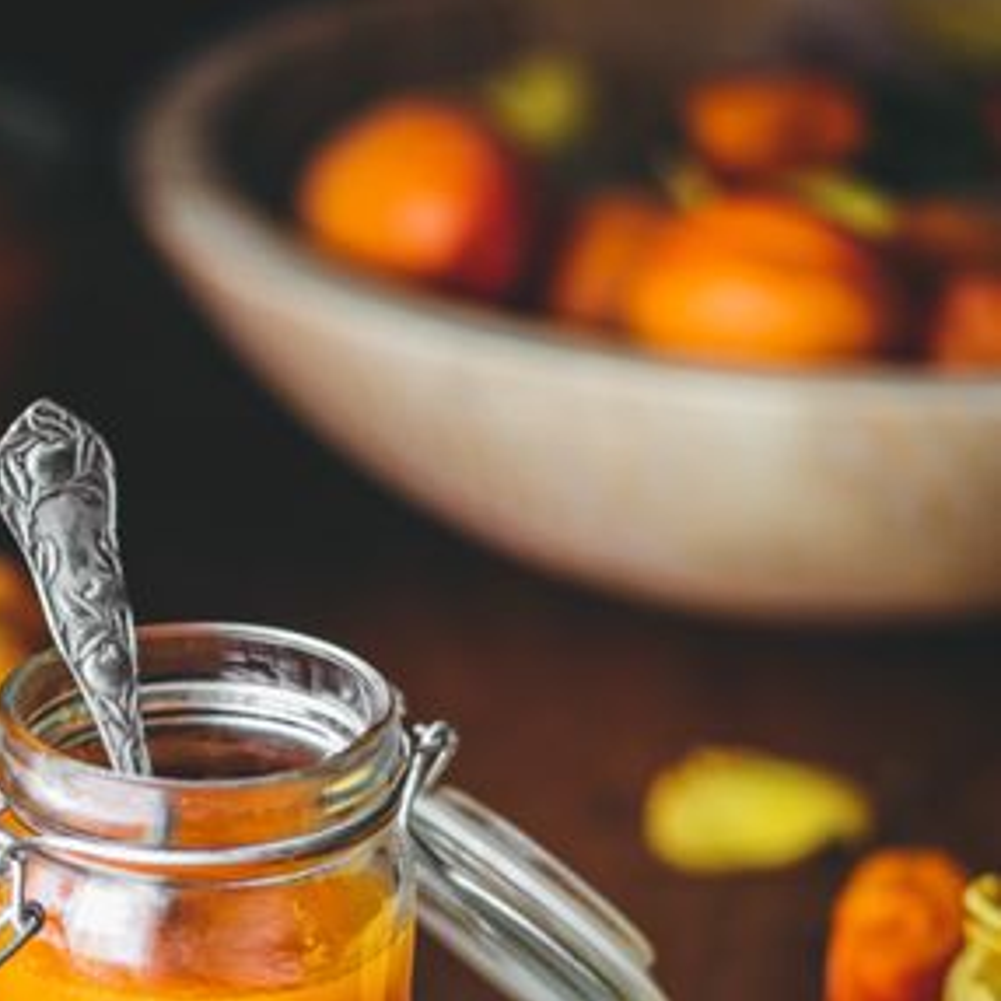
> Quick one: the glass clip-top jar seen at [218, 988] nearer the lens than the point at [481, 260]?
yes
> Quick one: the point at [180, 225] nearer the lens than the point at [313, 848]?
no
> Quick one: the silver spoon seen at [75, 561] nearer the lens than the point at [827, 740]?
yes
